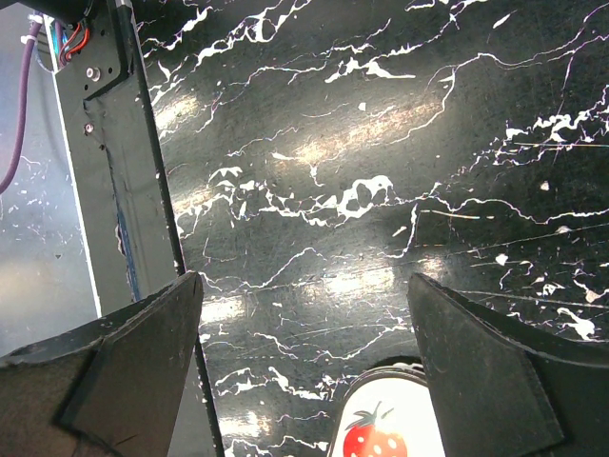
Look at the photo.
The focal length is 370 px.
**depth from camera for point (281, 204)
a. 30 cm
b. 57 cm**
a

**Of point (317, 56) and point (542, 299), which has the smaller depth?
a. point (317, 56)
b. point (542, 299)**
b

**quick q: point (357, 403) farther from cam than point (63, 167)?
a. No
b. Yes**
a

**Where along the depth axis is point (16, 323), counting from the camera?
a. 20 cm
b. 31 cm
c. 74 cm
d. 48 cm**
d

